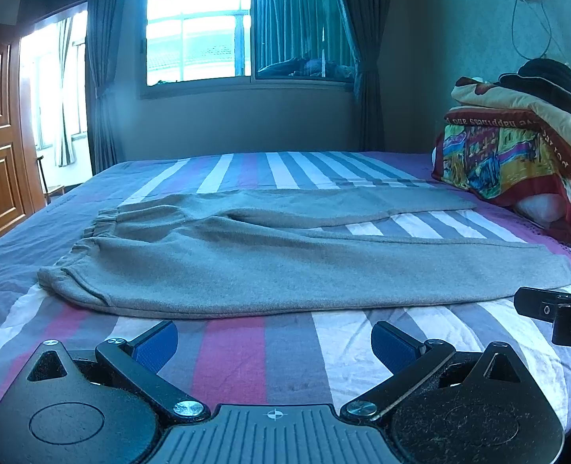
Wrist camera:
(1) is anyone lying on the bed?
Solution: no, there's nobody on the bed.
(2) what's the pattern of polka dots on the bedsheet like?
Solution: it's striped, not polka dotted
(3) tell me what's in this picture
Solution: a black gripper with blue pads faces a bed with a striped sheet and a greyish cloth spread on it, with folded bedding piled on the right and a curtained window behind.
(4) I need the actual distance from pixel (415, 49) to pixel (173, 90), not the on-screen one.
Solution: About 1.828 metres
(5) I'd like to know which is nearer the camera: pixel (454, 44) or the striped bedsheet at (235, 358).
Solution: The striped bedsheet at (235, 358)
